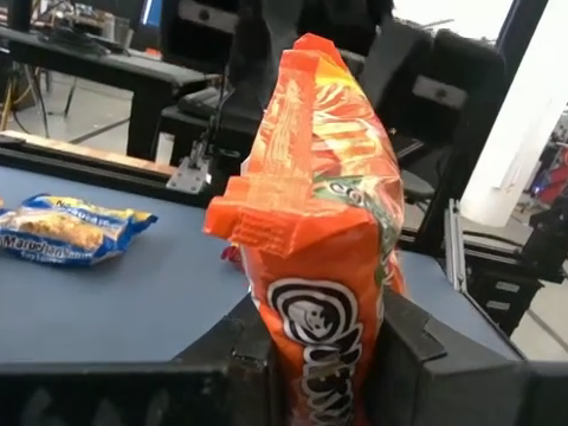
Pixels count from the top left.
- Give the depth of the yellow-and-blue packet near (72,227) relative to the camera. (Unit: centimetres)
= 37.4
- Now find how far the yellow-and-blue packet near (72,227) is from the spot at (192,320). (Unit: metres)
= 0.152
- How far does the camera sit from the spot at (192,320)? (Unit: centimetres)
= 34.6
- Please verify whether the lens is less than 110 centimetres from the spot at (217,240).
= yep
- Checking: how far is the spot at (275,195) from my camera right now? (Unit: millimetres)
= 60
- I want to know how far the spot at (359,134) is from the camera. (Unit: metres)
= 0.074
